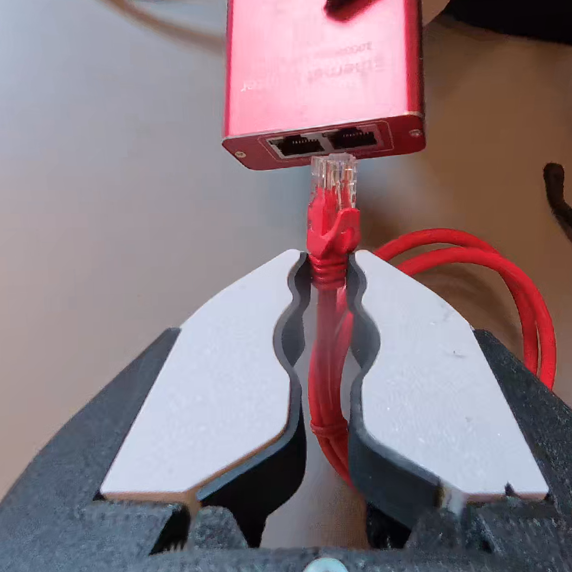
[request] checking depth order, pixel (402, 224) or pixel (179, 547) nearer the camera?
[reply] pixel (179, 547)
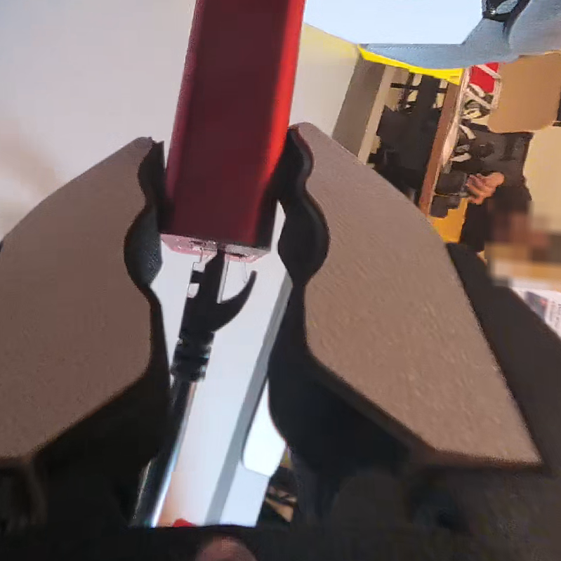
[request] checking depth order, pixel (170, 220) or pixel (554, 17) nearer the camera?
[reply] pixel (170, 220)
